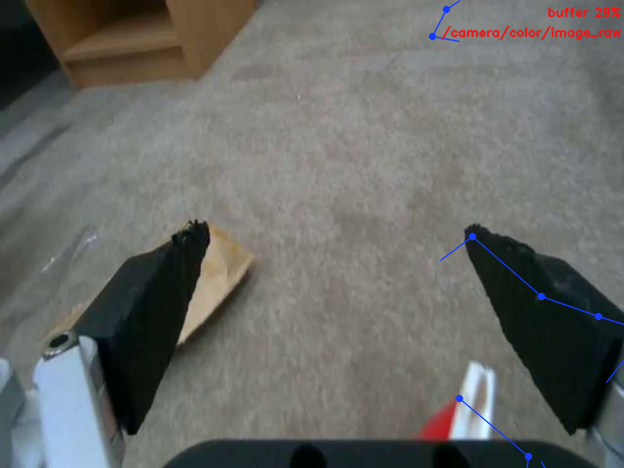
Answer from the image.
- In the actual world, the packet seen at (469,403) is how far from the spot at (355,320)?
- approx 137 millimetres
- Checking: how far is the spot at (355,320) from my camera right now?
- Looks like 285 millimetres.
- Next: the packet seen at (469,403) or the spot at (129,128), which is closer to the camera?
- The packet seen at (469,403), it seems.
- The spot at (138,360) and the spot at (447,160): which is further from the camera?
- I'd go with the spot at (447,160).
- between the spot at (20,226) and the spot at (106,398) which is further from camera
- Looks like the spot at (20,226).
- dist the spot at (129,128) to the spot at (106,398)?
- I'd say 661 millimetres.
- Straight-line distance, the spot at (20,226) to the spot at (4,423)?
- They're about 598 millimetres apart.
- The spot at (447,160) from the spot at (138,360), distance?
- approx 374 millimetres
